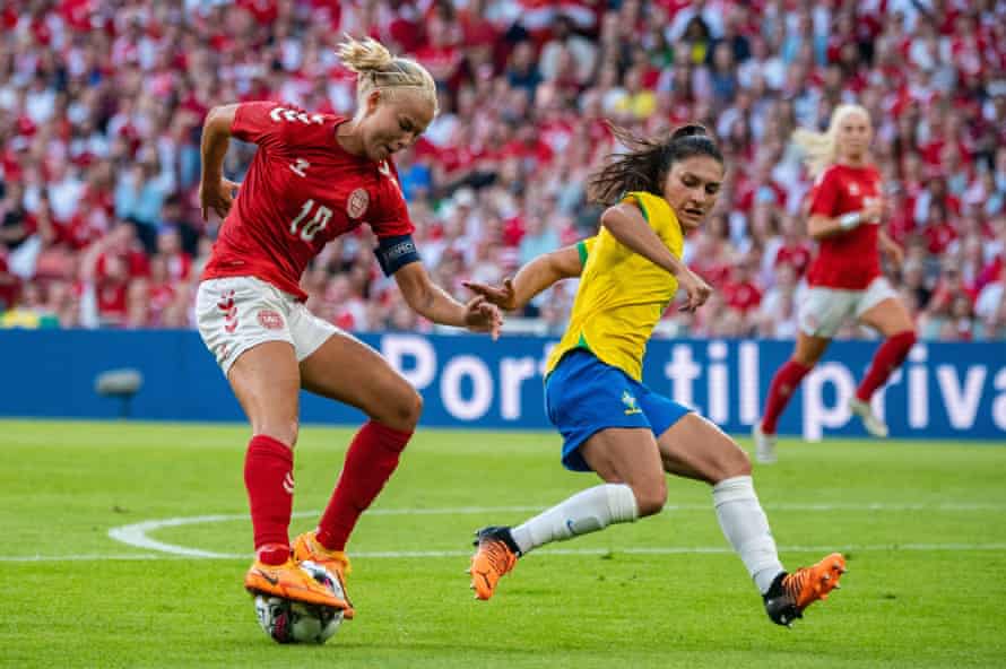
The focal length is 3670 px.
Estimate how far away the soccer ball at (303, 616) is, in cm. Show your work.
Edge pixels: (254, 597), (344, 596)
Physical size ≈ 31.0 cm
Size in the image = √((344 − 254)² + (597 − 596)²) = 90 px
Depth = focal length × physical size ÷ size in the image = 3670 × 31.0 ÷ 90 = 1264.1 cm
